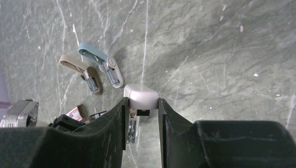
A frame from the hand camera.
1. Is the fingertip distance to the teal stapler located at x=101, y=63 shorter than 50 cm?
Yes.
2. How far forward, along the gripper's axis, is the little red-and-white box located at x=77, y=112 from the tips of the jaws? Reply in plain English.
Depth-wise, along the approach, the little red-and-white box located at x=77, y=112 lies in front of the fingers by 10.9 cm.
